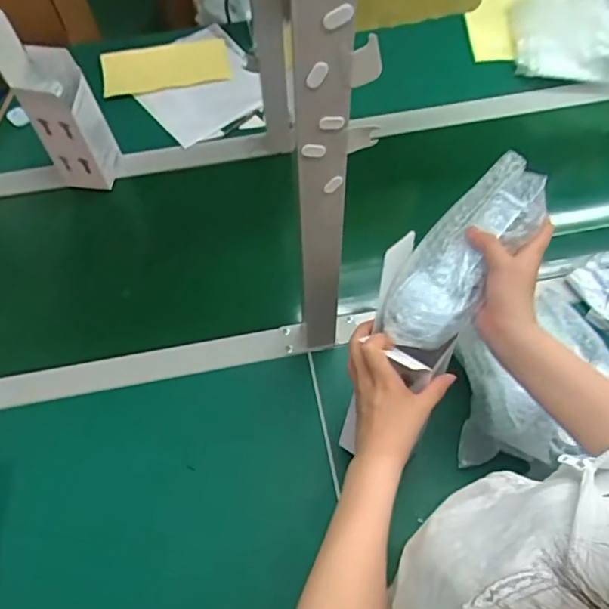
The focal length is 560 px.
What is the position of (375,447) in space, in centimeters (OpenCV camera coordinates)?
(6.1, 12.3, 47.7)

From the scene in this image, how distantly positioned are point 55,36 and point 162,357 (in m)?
0.689

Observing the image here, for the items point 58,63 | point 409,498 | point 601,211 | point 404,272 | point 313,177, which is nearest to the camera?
point 313,177

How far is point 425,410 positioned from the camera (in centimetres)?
49.6

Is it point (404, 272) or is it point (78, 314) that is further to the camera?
point (78, 314)

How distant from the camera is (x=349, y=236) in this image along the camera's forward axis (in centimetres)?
93.7

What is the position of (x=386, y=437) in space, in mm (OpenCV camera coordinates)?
(71, 114, 478)

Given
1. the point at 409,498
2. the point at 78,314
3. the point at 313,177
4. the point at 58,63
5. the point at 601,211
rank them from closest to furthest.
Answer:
1. the point at 313,177
2. the point at 409,498
3. the point at 58,63
4. the point at 78,314
5. the point at 601,211

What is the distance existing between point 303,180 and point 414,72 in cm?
68.9

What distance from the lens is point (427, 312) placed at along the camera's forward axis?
1.639 feet

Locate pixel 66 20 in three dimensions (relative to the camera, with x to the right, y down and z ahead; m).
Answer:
(-0.428, -0.512, 1.002)

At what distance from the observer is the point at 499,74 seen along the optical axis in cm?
95.3

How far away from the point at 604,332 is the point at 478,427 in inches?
8.81

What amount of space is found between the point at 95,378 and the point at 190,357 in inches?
4.71

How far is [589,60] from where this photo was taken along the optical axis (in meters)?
0.916

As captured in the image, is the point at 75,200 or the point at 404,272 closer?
the point at 404,272

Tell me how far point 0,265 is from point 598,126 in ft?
3.221

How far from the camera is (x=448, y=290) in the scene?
50.2cm

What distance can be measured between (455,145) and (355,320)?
404 millimetres

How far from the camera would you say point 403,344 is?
50.1 cm

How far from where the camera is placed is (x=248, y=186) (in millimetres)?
906

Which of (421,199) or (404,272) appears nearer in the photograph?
(404,272)

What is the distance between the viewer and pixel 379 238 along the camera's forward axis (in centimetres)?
95.5
